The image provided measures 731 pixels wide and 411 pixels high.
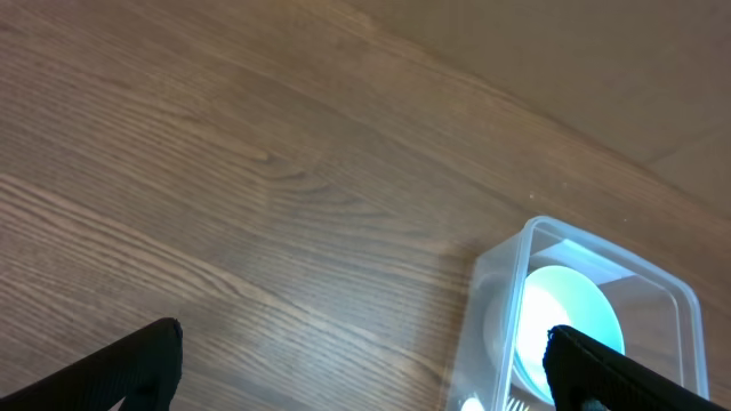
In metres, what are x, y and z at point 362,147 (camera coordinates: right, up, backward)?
(-0.005, 0.065, -0.411)

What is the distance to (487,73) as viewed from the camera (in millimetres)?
498

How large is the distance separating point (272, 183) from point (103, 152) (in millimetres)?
149

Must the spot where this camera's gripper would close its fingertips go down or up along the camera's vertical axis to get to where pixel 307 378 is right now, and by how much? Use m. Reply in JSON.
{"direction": "down", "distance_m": 0.111}

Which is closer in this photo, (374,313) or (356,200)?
(374,313)

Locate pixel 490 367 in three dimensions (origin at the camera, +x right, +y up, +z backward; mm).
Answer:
(119, -155, -355)

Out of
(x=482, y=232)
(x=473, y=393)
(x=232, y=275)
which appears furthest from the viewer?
(x=482, y=232)

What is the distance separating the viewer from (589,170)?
20.02 inches

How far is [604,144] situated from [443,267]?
0.332 metres

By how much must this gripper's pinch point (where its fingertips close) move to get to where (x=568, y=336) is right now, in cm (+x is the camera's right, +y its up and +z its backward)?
(4.8, 0.3, 0.9)

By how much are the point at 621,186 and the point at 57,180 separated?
652 mm

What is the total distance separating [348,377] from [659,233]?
18.47 inches

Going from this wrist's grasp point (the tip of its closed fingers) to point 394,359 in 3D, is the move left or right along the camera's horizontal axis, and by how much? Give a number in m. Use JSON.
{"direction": "right", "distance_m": 0.026}

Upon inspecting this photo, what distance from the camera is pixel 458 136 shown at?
45.9cm

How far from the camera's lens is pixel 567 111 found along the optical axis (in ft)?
1.648

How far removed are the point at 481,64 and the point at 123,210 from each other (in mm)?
443

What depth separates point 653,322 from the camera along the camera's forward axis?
0.358 m

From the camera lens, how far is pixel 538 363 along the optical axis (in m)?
0.355

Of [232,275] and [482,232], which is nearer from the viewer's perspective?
[232,275]

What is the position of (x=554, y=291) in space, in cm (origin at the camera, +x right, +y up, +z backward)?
(18.7, -8.5, -36.8)

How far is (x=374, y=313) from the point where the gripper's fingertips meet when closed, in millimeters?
260

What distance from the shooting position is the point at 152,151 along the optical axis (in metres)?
0.340

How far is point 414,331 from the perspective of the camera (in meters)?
0.352

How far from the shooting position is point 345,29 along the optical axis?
470mm

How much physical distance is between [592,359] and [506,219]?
37.6 centimetres

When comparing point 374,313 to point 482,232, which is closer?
point 374,313

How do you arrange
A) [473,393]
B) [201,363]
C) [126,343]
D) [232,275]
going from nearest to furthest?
[126,343] → [201,363] → [232,275] → [473,393]
